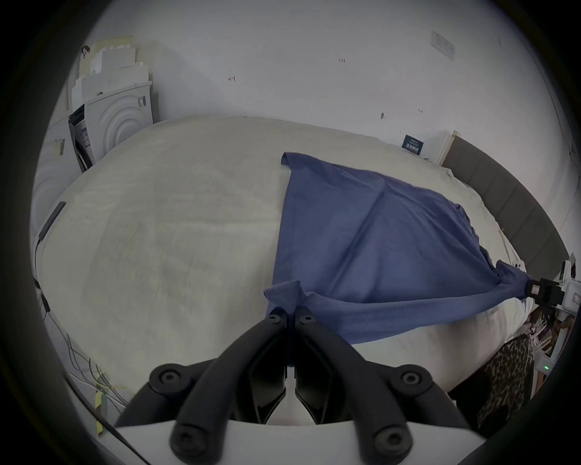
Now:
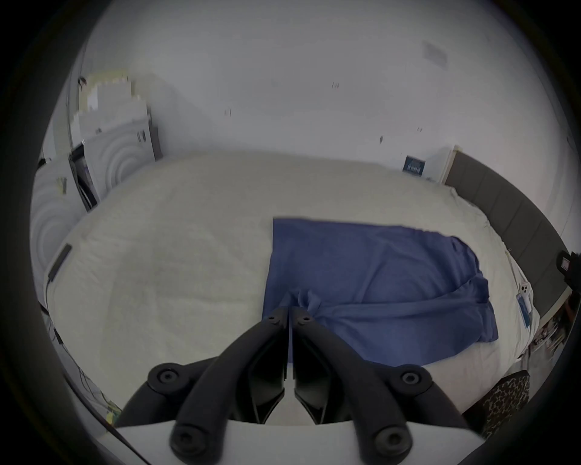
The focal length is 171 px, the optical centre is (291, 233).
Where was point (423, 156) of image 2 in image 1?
[421, 137]
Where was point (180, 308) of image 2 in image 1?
[182, 231]
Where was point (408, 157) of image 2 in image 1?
[407, 136]
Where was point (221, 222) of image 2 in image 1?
[228, 162]
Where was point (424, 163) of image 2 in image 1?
[422, 144]
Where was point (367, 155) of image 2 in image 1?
[367, 129]
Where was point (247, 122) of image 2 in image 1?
[251, 89]
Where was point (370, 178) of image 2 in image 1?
[371, 147]
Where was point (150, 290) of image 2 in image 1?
[149, 219]
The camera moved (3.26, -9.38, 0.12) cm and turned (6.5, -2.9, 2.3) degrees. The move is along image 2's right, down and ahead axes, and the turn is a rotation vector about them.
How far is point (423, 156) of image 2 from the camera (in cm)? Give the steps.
Same point in image 1: (421, 137)
Lens distortion: too large to triangulate
Estimated depth ≈ 90.3 cm
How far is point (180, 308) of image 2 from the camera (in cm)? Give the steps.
Same point in image 1: (182, 231)
Lens distortion: too large to triangulate
Estimated depth ≈ 22.7 cm
